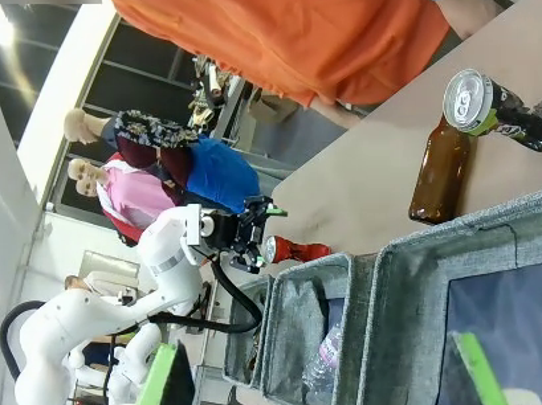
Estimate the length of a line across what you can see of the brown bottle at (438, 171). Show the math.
Physical size ≈ 5.4 cm
Endpoints: (421, 166), (464, 178)
Size in the image = sqrt((464 - 421)^2 + (178 - 166)^2) = 45 px
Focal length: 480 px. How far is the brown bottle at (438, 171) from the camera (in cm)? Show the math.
Depth = focal length * physical size / size in the image = 480 * 5.4 / 45 = 57.6 cm
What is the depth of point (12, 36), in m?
4.747
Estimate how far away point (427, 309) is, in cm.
54.0
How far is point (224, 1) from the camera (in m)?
0.726
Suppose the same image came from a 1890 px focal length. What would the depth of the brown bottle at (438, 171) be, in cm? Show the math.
Depth = focal length * physical size / size in the image = 1890 * 5.4 / 45 = 226.8 cm
